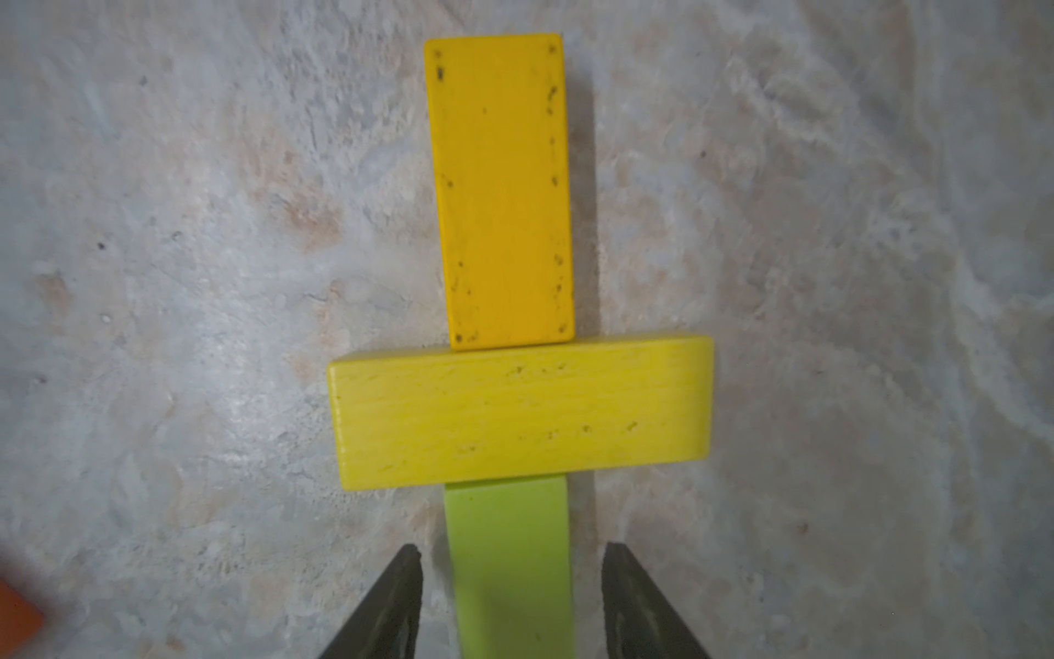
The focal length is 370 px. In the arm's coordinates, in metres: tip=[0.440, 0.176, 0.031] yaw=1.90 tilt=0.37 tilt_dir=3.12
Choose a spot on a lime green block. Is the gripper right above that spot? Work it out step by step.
Lime green block: at (511, 570)
Going straight down, the gripper lands at: (513, 560)
Gap right in the picture ≈ -0.001 m
Gap up in the picture ≈ -0.002 m
Picture right, in the arm's axes = (cos(yaw), sin(yaw)) = (cos(1.90), sin(1.90)) = (-0.323, 0.946)
Picture up, in the arm's axes = (-sin(yaw), cos(yaw)) = (-0.946, -0.323)
Move = gap right · picture right + gap up · picture up = -0.001 · (-0.323, 0.946) + (-0.002) · (-0.946, -0.323) = (0.002, 0.000) m
Target = tip + move = (0.440, 0.176) + (0.002, 0.000) = (0.442, 0.176) m
Length of the move = √(0.002² + 0.000²) = 0.002 m
Lined up (within 0.02 m)? 0.002 < 0.02, so yes
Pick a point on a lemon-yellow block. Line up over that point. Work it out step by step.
Lemon-yellow block: at (522, 411)
Going straight down, the gripper lands at: (513, 560)
Gap right in the picture ≈ 0.002 m
Gap up in the picture ≈ 0.036 m
Picture right, in the arm's axes = (cos(yaw), sin(yaw)) = (cos(1.90), sin(1.90)) = (-0.323, 0.946)
Picture up, in the arm's axes = (-sin(yaw), cos(yaw)) = (-0.946, -0.323)
Move = gap right · picture right + gap up · picture up = 0.002 · (-0.323, 0.946) + 0.036 · (-0.946, -0.323) = (-0.035, -0.010) m
Target = tip + move = (0.440, 0.176) + (-0.035, -0.010) = (0.405, 0.166) m
Length of the move = √((-0.035)² + (-0.010)²) = 0.036 m
Already lined up (within 0.02 m)? 0.036 ≥ 0.02, so no
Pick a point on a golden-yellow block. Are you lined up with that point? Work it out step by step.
Golden-yellow block: at (501, 188)
Going straight down, the gripper lands at: (513, 560)
Gap right in the picture ≈ -0.003 m
Gap up in the picture ≈ 0.086 m
Picture right, in the arm's axes = (cos(yaw), sin(yaw)) = (cos(1.90), sin(1.90)) = (-0.323, 0.946)
Picture up, in the arm's axes = (-sin(yaw), cos(yaw)) = (-0.946, -0.323)
Move = gap right · picture right + gap up · picture up = -0.003 · (-0.323, 0.946) + 0.086 · (-0.946, -0.323) = (-0.080, -0.031) m
Target = tip + move = (0.440, 0.176) + (-0.080, -0.031) = (0.360, 0.145) m
Length of the move = √((-0.080)² + (-0.031)²) = 0.086 m
Lined up (within 0.02 m)? 0.086 ≥ 0.02, so no
